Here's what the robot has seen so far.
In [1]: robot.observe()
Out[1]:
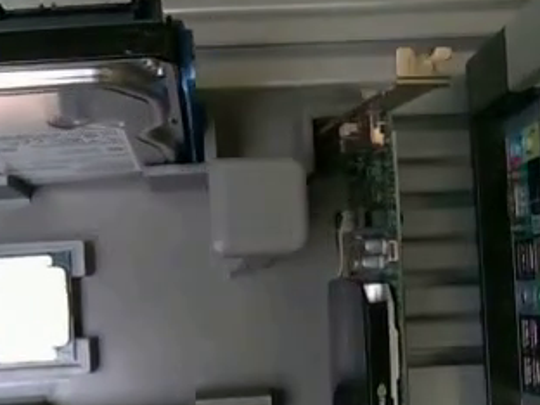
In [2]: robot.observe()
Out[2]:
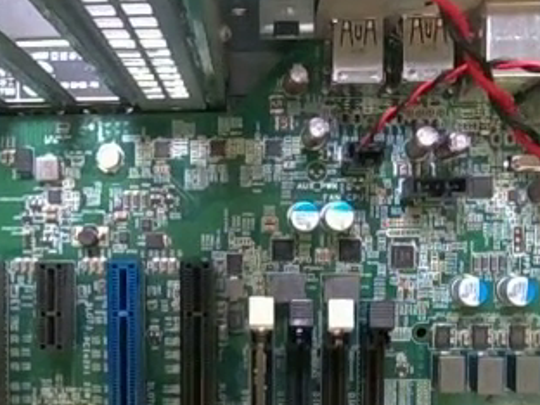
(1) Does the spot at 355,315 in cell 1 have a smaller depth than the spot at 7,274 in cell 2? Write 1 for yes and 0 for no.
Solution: 0
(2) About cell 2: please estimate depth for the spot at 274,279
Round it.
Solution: 7 inches
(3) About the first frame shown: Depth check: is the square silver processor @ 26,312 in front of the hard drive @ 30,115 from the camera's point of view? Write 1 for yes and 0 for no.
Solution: 0
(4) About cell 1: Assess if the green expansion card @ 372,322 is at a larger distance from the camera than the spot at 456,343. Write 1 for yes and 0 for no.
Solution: 0
